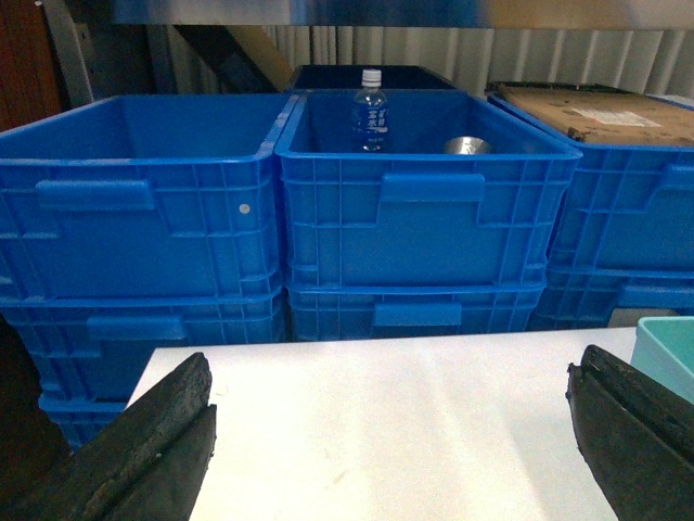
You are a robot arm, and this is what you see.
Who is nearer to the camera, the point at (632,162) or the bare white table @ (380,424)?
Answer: the bare white table @ (380,424)
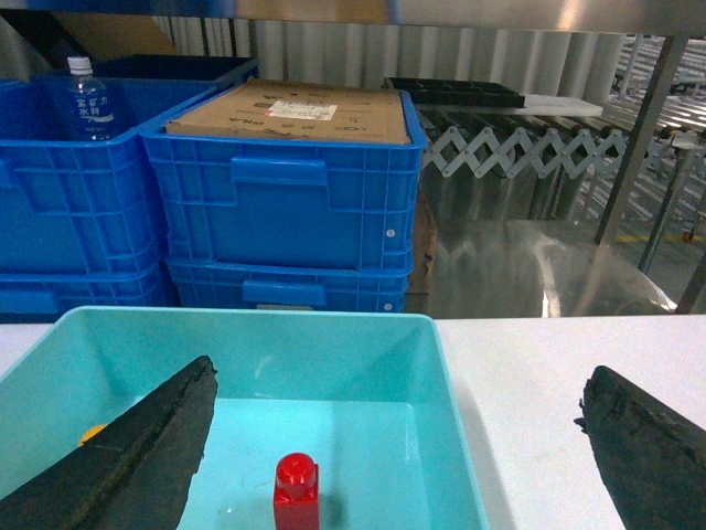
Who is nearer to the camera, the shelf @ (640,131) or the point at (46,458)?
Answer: the point at (46,458)
